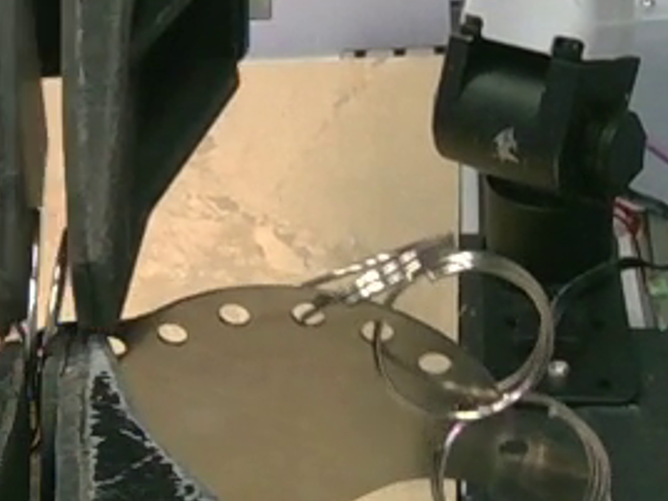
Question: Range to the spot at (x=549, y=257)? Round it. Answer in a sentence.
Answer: The distance from the camera to the spot at (x=549, y=257) is 57 cm.

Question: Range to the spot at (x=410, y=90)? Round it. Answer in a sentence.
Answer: The distance from the camera to the spot at (x=410, y=90) is 78 cm.

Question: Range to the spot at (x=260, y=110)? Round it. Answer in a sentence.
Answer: The distance from the camera to the spot at (x=260, y=110) is 77 cm.

